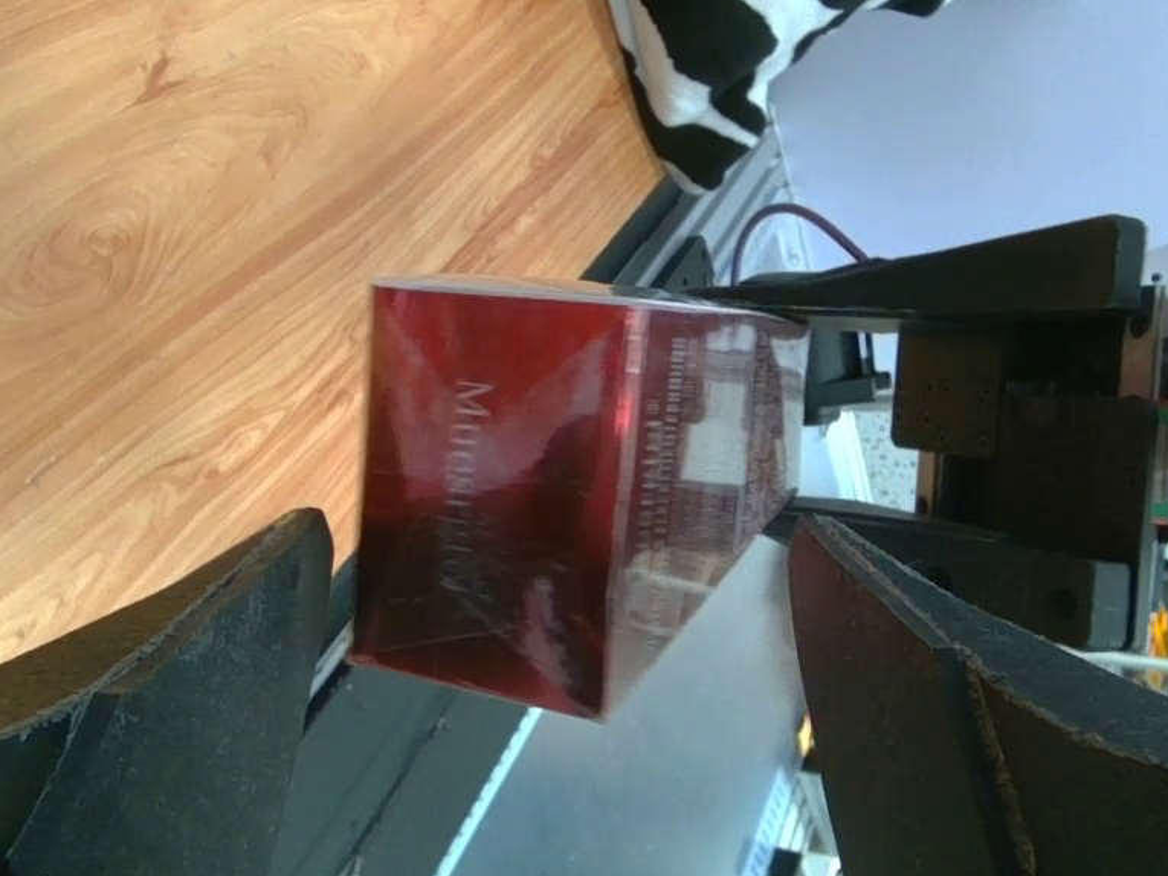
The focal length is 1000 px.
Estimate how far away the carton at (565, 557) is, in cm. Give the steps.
True span ~ 5.4 cm
Opposite edges: (549, 711), (595, 286)
Span in the image = sqrt((595 - 549)**2 + (711 - 286)**2) = 427 px
Distance = focal length * true span / span in the image = 1000 * 5.4 / 427 = 12.6 cm
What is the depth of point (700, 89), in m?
0.64
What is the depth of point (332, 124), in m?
0.43
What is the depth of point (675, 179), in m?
0.69
